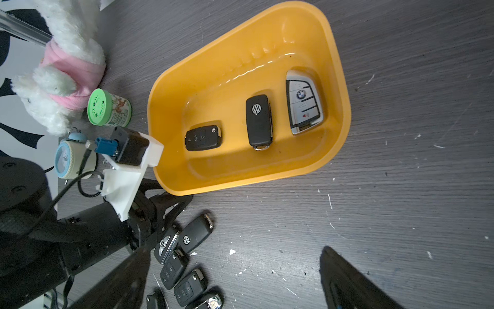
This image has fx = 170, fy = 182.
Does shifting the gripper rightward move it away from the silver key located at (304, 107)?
no

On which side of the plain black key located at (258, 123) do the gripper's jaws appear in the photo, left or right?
left

